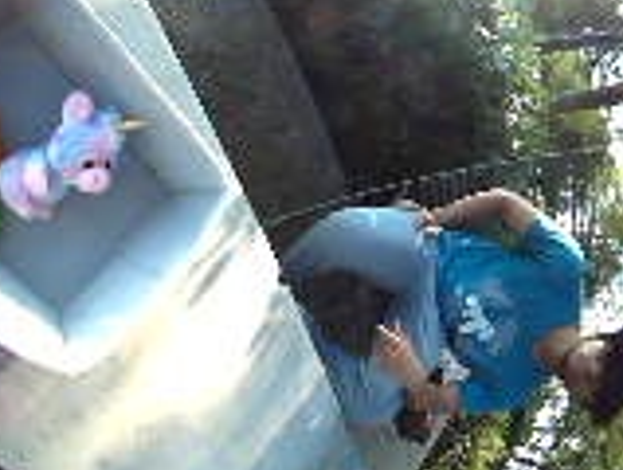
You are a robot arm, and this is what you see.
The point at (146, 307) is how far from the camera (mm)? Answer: Roughly 223mm.
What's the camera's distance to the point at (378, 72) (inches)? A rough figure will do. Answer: It's roughly 50in from the lens.
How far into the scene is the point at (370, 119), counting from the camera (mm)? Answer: I'd estimate 1418mm.
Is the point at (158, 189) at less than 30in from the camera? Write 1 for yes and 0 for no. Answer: 1
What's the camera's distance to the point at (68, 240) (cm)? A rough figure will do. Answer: I'd say 27cm.
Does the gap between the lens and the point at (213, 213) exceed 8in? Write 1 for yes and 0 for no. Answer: 1
